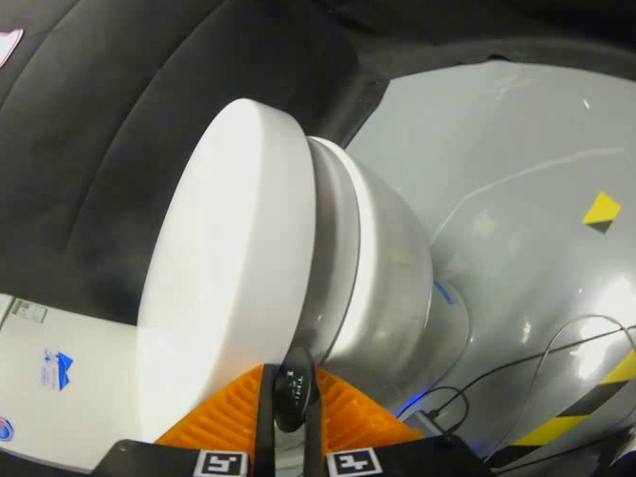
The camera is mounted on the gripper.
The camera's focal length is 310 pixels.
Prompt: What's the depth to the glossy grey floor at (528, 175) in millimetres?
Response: 413 millimeters

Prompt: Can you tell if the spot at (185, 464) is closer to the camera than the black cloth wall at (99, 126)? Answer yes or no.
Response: Yes

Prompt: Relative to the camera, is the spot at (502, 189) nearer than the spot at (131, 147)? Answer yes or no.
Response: Yes

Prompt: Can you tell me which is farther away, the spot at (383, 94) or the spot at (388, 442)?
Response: The spot at (383, 94)

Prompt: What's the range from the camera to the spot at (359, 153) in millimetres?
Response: 784 millimeters

